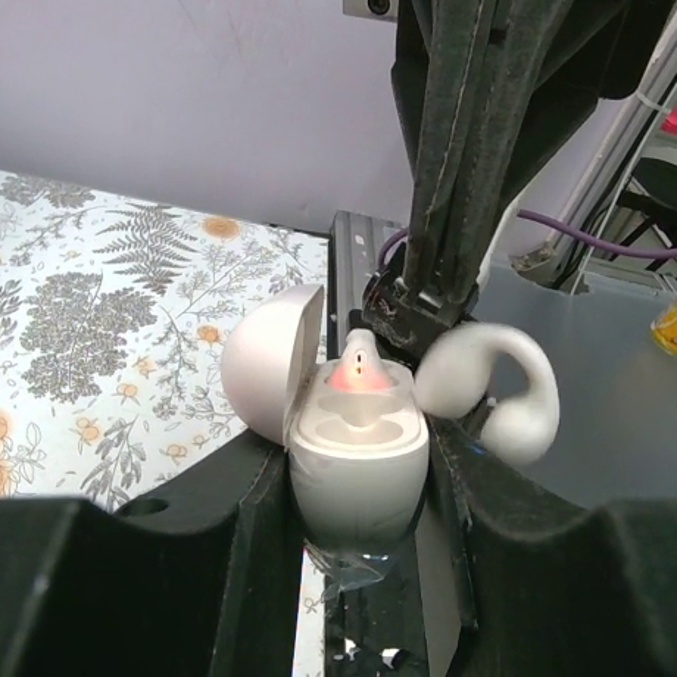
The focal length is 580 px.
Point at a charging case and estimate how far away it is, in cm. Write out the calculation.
Position in the image: (356, 442)
Edge pixels: (269, 301), (405, 533)
Size in pixels = √((405 - 269)² + (533 - 301)²) = 269 px
Physical size ≈ 4.7 cm
Distance from the camera = focal length · physical size / size in pixels = 580 · 4.7 / 269 = 10.1 cm
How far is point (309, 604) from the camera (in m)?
0.37
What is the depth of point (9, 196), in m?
0.58
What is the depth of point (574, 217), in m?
0.72
